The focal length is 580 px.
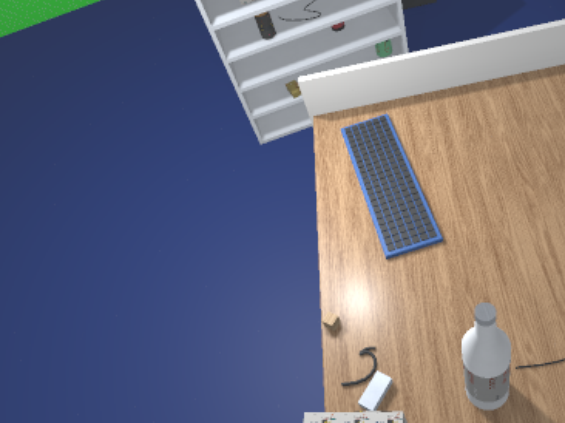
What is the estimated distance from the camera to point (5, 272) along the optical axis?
2.646 metres

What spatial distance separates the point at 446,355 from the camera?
107.2 cm

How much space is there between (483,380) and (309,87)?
0.910m

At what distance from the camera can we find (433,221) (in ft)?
4.119

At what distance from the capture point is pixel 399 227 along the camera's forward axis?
49.94 inches

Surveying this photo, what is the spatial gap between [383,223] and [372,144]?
0.256 m

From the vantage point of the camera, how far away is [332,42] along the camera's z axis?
2471mm

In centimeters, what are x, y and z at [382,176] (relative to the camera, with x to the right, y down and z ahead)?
(24.1, -8.4, 137.5)

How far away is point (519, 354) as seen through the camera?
103.2 cm

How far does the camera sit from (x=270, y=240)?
232.0cm

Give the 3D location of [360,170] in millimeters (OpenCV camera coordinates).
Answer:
(193, -100, 1407)

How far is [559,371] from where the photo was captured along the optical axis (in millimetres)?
991

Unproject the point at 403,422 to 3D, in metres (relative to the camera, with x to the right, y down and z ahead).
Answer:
(0.179, 0.310, 0.825)

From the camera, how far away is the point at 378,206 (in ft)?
4.339
